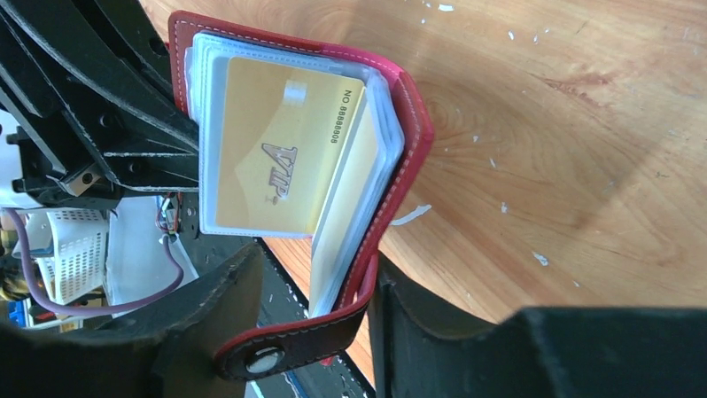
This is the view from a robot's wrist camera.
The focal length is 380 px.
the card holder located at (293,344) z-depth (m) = 0.096
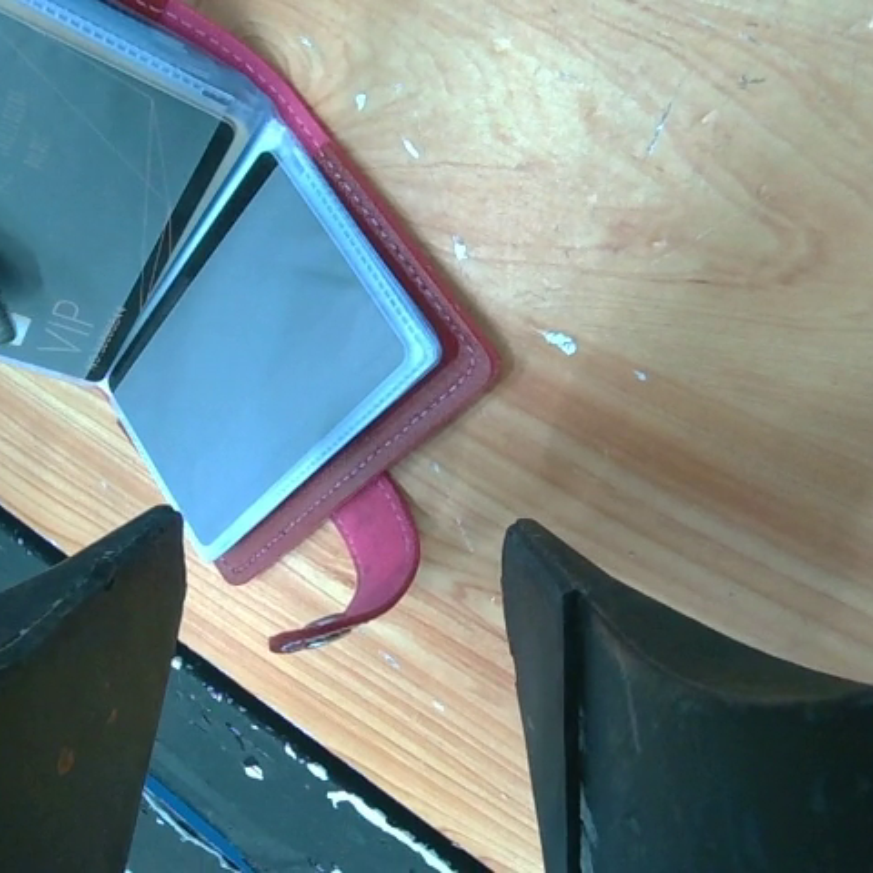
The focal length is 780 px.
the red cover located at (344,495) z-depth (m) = 0.176
